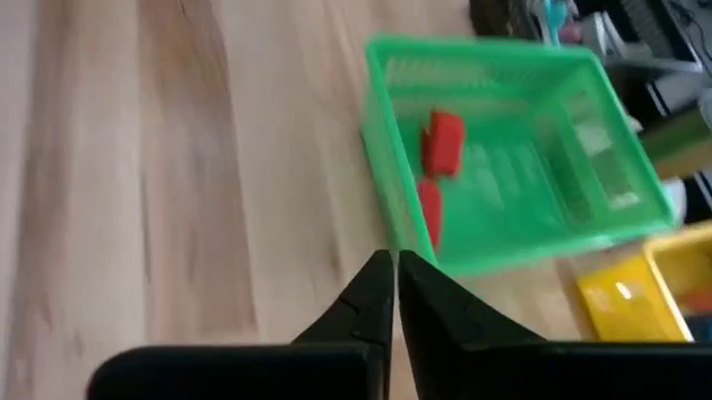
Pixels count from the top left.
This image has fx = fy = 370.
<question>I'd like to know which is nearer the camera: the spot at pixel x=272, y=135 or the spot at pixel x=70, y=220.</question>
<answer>the spot at pixel x=70, y=220</answer>
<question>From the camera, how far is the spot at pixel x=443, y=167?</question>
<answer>8.1 inches</answer>
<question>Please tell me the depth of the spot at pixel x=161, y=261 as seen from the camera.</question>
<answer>6.3 inches</answer>
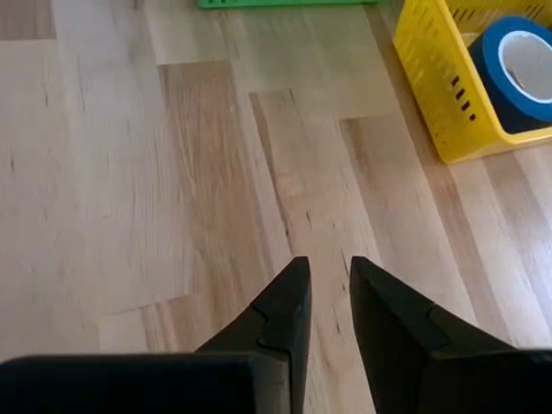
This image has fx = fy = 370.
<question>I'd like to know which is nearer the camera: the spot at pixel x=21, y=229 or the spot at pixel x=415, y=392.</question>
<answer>the spot at pixel x=415, y=392</answer>
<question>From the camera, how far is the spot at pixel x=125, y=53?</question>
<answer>7.7 inches</answer>
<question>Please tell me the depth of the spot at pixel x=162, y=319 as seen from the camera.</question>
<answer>6.4 inches</answer>
